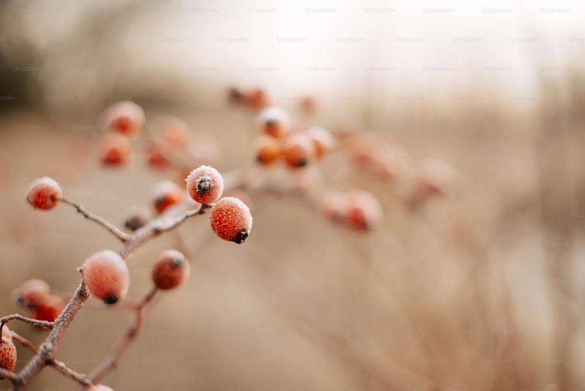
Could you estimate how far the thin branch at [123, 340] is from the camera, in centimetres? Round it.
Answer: 14 cm
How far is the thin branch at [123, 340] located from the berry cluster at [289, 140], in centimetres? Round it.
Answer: 10 cm
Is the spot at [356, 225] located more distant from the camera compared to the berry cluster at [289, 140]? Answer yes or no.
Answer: Yes
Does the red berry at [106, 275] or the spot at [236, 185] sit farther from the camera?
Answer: The spot at [236, 185]
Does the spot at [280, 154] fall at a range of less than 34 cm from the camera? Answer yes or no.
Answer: Yes
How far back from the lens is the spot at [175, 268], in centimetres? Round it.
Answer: 14 cm
